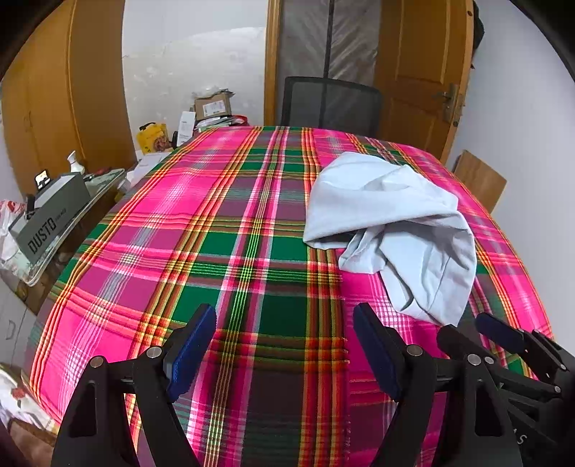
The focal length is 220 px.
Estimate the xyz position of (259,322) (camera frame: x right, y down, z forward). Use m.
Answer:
(-0.021, 0.062, 0.169)

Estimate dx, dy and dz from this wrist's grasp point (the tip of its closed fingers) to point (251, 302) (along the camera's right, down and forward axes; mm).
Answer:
(-29, 14, 52)

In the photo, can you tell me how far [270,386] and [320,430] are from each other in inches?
1.92

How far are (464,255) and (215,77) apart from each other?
1415mm

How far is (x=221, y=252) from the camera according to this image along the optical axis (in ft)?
0.730

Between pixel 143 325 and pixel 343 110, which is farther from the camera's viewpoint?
pixel 343 110

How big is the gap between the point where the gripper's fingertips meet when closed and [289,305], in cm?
5.5

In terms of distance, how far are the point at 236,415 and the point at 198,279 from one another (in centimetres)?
12.6

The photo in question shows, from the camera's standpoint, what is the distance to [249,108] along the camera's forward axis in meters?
1.163

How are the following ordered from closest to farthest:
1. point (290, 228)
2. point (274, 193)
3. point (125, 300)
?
point (125, 300) → point (290, 228) → point (274, 193)

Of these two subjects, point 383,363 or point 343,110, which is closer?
point 383,363

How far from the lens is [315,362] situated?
0.147 metres

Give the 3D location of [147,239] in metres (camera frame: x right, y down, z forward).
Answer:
(-0.167, -0.006, 0.231)

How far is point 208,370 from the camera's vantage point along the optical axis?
13.7cm

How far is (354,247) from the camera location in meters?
0.201

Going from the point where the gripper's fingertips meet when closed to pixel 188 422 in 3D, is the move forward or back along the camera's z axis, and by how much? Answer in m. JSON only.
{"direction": "back", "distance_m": 0.026}

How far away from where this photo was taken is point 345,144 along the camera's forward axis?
52.1cm

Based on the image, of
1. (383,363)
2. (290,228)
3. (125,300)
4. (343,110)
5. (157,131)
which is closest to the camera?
(383,363)

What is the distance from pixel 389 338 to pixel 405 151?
0.655 metres

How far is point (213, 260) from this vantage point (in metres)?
0.214

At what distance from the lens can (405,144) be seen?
3.080ft

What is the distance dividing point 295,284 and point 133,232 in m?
0.217

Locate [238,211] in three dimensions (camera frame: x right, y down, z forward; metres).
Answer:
(-0.060, -0.042, 0.277)

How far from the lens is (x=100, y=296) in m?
0.165

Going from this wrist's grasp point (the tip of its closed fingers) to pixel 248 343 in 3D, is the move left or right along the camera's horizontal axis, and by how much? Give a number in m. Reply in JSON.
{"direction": "left", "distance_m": 0.028}

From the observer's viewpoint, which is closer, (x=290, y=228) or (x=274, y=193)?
(x=290, y=228)

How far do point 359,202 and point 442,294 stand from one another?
0.116 meters
